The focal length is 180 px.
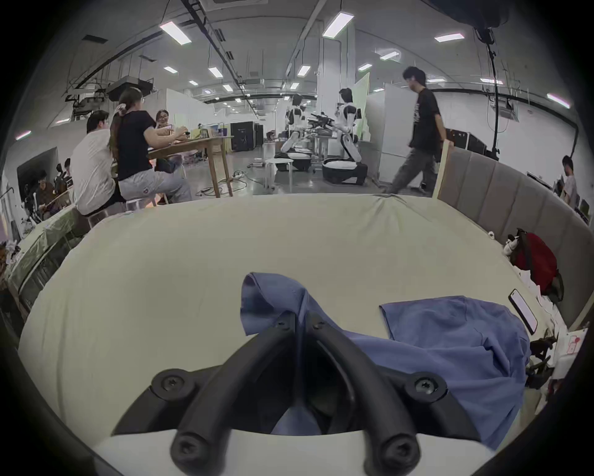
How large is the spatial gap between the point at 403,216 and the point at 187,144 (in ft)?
5.02

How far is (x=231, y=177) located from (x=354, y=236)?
9.166ft

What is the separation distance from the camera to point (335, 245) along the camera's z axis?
42.2 cm

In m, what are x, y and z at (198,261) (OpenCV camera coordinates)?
(-0.220, 0.051, 0.352)

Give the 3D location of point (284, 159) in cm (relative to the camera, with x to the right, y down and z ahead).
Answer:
(-14.5, -86.7, 180.9)

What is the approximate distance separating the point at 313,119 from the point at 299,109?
515 mm

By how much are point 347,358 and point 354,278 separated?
0.917ft

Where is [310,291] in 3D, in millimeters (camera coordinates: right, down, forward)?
(23, 93, 301)

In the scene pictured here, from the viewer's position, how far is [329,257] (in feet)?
1.26

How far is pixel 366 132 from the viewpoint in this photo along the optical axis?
267.8cm

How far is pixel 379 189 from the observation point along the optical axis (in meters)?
2.49

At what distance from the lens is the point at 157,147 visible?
102.8cm

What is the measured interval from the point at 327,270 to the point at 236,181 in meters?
2.72

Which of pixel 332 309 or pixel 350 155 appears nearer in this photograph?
pixel 332 309

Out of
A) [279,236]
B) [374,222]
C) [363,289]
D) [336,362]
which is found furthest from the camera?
[374,222]

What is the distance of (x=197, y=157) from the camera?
4972 millimetres

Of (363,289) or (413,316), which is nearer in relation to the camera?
(413,316)

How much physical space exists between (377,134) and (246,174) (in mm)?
2438

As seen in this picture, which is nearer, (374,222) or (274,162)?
(374,222)

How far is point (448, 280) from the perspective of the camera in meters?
0.31

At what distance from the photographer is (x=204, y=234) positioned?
44.8cm

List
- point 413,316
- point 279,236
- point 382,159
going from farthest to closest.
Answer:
point 382,159, point 279,236, point 413,316

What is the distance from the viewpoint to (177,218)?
1.736 ft
